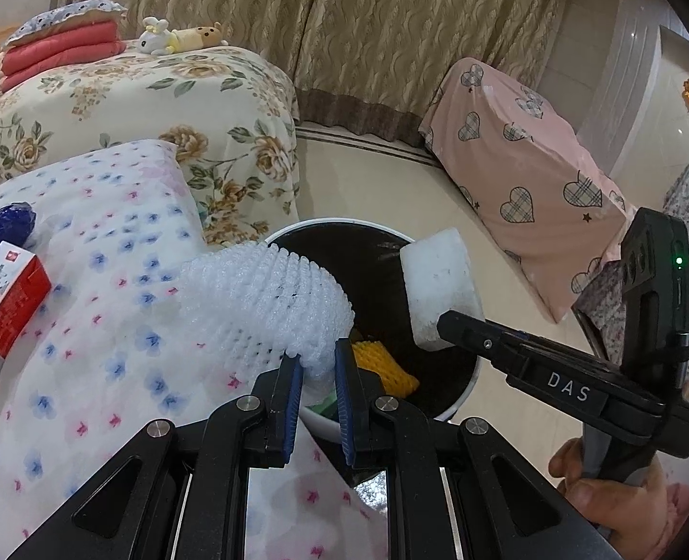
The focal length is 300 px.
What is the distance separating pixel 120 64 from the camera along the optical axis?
56.4cm

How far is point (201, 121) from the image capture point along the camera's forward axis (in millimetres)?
623

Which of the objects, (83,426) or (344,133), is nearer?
(83,426)

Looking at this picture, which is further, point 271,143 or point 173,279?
point 271,143

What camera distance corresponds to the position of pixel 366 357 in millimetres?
277

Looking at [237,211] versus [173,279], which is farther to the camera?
[237,211]

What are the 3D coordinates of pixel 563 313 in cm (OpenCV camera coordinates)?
(98.3, 15.2, 104.8)

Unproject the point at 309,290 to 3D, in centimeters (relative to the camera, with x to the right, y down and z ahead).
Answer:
(-1.5, 0.4, 12.6)

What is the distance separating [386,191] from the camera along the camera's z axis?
138.7 cm

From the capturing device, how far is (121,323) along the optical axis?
129 mm

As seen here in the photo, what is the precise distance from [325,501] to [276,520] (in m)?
0.02

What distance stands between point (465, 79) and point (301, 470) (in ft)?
6.76

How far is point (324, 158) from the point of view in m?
1.45

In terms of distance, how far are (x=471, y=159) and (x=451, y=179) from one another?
0.994 ft

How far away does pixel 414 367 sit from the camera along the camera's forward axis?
0.28 metres

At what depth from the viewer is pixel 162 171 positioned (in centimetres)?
22.9

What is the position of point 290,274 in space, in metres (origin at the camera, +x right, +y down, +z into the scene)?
(-0.023, -0.002, 0.127)

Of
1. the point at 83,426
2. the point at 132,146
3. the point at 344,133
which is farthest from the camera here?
the point at 344,133

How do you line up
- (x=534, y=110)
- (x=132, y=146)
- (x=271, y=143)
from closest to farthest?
1. (x=132, y=146)
2. (x=271, y=143)
3. (x=534, y=110)

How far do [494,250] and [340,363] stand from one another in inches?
57.95

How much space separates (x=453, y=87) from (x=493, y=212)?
912 millimetres

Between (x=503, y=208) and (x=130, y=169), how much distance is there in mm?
1517

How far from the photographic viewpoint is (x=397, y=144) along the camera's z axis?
1948 millimetres
